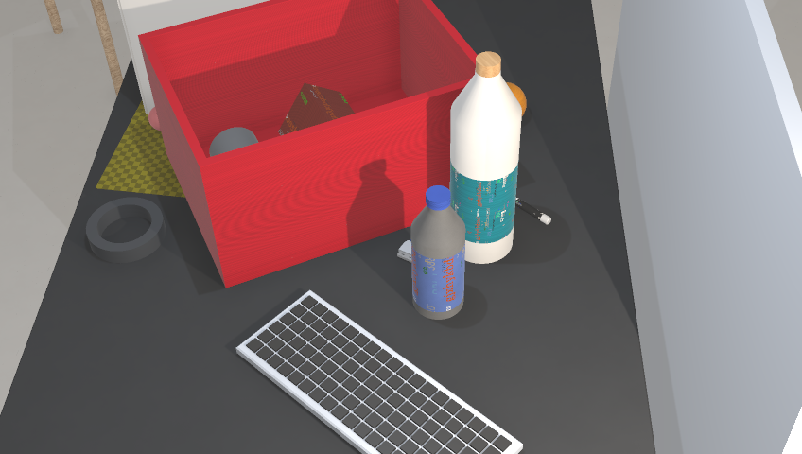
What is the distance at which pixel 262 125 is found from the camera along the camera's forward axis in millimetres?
1653

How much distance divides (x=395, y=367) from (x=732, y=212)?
44.0 centimetres

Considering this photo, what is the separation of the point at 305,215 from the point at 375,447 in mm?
334

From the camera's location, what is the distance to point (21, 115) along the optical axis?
2.844 meters

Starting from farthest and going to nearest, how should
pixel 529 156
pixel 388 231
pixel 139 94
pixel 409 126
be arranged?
pixel 139 94 → pixel 529 156 → pixel 388 231 → pixel 409 126

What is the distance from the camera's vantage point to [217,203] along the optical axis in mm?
1328

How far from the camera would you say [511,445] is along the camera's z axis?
1235mm

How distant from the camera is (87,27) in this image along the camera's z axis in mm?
3122

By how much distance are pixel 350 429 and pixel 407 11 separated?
0.653m

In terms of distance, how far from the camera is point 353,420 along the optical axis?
1261 millimetres

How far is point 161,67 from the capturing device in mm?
1418

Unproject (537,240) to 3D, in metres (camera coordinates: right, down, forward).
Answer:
(0.190, 0.019, 1.482)

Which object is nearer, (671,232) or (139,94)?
(671,232)

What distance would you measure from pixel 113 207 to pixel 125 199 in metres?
0.022

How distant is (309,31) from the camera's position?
1.573m

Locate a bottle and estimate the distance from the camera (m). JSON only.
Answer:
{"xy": [485, 161], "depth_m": 1.319}

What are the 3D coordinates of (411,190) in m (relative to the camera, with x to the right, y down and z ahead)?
(0.015, -0.050, 1.460)

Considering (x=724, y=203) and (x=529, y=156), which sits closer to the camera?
(x=724, y=203)
